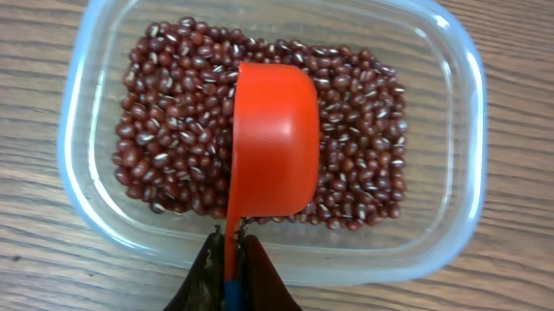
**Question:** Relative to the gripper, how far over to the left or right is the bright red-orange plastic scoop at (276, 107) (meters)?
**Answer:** It comes to 0.011 m right.

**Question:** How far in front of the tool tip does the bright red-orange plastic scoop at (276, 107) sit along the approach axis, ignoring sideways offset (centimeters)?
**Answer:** About 2.3 cm along the axis.

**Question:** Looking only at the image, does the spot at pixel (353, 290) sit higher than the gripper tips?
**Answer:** No.

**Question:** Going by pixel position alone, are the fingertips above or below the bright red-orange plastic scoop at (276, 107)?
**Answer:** The fingertips appear below the bright red-orange plastic scoop at (276, 107) in the camera image.

